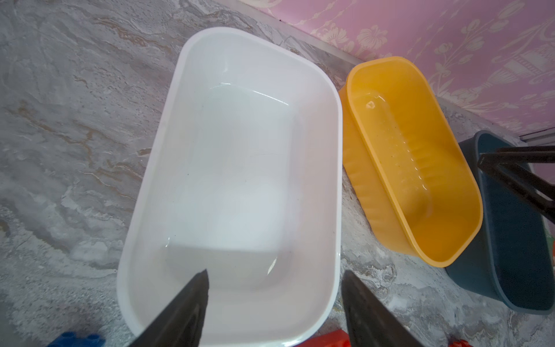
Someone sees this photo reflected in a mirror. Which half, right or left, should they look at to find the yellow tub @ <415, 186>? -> left
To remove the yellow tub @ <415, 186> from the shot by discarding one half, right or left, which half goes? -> right
